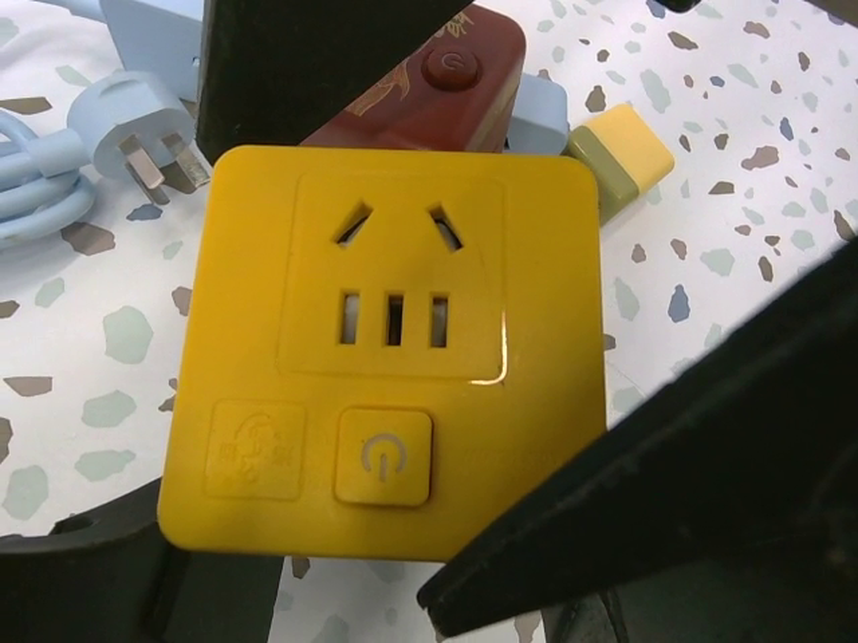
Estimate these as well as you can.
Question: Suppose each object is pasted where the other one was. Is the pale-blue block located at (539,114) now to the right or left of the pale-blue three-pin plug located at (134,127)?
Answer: Left

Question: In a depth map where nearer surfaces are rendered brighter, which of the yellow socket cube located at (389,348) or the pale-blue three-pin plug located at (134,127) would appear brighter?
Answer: The yellow socket cube

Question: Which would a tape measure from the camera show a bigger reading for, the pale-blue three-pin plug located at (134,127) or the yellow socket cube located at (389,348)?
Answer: The pale-blue three-pin plug

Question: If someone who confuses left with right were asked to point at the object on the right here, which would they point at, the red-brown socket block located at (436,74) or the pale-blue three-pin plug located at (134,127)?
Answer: The pale-blue three-pin plug

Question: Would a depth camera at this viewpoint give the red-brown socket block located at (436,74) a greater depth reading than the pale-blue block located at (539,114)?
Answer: No

